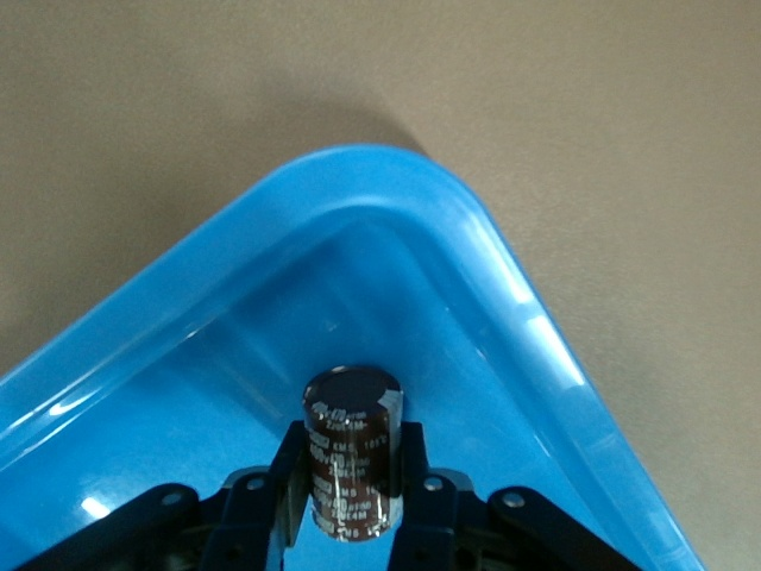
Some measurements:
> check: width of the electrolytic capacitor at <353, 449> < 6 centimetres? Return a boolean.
True
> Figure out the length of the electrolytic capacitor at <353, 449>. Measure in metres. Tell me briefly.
Lengthwise, the electrolytic capacitor at <353, 449> comes in at around 0.053 metres.
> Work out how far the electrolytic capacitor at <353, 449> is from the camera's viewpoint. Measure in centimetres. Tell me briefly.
The electrolytic capacitor at <353, 449> has a depth from the camera of 12.8 centimetres.
